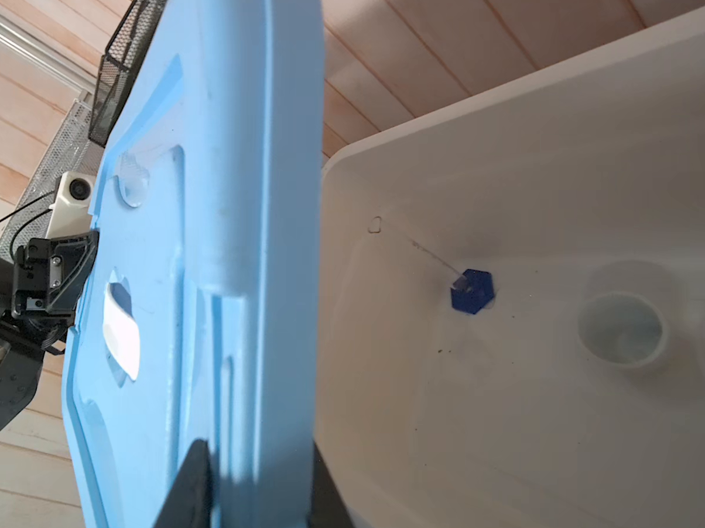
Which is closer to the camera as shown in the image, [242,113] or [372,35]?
[242,113]

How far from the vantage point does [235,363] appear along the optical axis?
72 millimetres

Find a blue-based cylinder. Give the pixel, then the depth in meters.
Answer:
(471, 292), 0.410 meters

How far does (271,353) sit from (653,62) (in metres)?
0.207

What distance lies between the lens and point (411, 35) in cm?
42.3

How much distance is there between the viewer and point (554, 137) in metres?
0.249

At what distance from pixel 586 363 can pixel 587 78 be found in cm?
19.7

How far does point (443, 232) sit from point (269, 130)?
34.1 cm

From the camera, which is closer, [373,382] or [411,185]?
[411,185]

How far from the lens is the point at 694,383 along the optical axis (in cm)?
29.4

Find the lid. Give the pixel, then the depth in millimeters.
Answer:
(221, 195), 68 millimeters

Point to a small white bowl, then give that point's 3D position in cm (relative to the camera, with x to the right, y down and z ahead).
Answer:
(620, 330), at (16.1, 3.7, 30.4)

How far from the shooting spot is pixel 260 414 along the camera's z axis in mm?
70

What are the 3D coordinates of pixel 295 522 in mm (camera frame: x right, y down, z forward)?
(-11, 42, 72)

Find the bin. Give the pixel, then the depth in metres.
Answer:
[506,133], 0.258 metres

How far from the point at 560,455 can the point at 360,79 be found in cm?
40.4

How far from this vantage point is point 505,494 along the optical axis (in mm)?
333

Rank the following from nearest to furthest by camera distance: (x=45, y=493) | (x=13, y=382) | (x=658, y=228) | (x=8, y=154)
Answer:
(x=658, y=228) → (x=13, y=382) → (x=8, y=154) → (x=45, y=493)

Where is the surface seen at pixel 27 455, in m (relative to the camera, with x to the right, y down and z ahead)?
(-0.612, 0.348, 0.644)

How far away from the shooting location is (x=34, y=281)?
30.6cm

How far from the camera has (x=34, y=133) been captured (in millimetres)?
618
